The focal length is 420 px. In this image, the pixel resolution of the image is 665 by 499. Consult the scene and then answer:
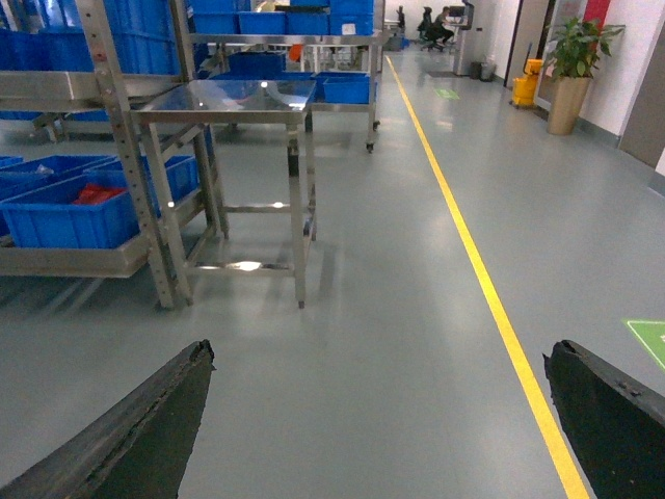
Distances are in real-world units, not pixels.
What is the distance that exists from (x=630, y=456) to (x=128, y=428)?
3.54 inches

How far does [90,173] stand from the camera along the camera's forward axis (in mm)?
1771

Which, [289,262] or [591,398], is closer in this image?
[591,398]

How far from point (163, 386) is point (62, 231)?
1.56m

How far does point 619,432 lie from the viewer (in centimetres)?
8.0

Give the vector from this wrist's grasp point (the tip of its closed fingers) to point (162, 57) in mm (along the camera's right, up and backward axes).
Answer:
(-741, 851, -1614)

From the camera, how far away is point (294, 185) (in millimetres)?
1410

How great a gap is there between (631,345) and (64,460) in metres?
1.87

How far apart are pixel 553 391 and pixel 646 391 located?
1.9 centimetres

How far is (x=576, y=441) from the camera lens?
92 mm

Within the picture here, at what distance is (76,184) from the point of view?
1.69 meters

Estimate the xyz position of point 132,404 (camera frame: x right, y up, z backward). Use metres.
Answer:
(-0.037, -0.026, -0.075)

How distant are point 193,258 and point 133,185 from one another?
0.58 meters

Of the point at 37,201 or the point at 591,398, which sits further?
the point at 37,201

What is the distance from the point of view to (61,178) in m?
1.80

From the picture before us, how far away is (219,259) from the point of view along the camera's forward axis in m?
2.05

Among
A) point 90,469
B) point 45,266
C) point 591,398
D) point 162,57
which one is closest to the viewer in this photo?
point 90,469

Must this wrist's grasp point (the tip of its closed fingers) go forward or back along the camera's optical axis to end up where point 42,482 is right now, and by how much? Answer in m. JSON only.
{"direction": "back", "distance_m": 0.042}

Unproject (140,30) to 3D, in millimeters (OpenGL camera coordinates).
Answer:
(-744, 850, -1551)

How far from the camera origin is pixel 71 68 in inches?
60.21

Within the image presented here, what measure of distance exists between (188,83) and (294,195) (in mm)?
792

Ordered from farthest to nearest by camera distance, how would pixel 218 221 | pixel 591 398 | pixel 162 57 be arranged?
pixel 218 221 → pixel 162 57 → pixel 591 398

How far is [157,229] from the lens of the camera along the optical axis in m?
1.51

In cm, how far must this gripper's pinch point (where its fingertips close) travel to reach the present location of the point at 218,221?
222.0

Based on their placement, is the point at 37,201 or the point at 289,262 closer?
the point at 37,201

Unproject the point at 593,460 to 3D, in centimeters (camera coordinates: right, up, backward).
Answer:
(5.2, -4.2, -8.6)

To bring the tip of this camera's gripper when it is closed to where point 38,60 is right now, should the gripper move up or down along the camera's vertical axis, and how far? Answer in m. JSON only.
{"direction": "up", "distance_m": 0.812}
